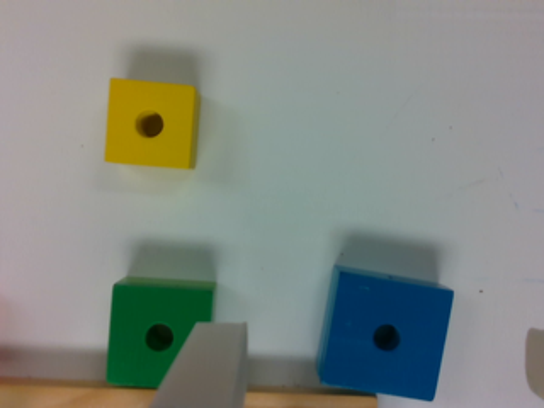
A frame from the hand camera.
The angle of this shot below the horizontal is 88°.
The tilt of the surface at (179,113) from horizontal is 1°.
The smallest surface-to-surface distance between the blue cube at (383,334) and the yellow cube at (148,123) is 11 cm.
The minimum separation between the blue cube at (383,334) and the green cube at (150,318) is 7 cm.
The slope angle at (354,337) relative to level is 1°.
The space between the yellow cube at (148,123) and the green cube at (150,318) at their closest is 7 cm.
